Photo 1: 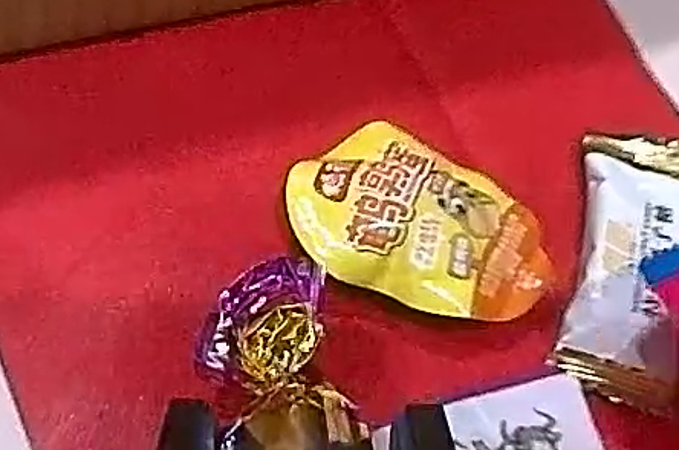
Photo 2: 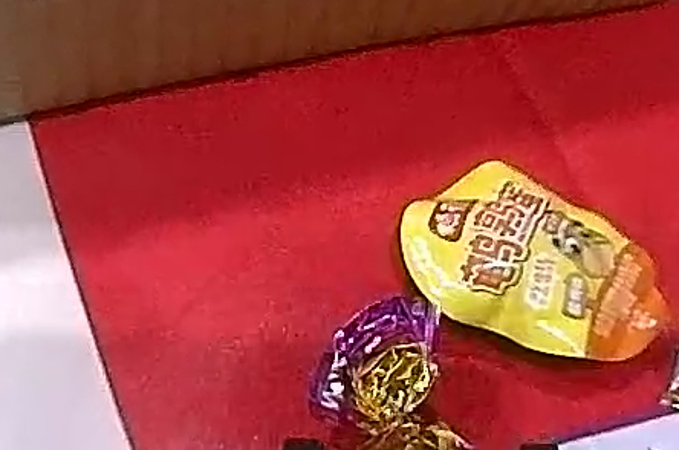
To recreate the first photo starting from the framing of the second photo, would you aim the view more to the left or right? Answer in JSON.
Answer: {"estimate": "right"}
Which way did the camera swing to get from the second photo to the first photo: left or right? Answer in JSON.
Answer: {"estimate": "right"}
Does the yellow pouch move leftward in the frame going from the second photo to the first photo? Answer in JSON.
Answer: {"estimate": "yes"}
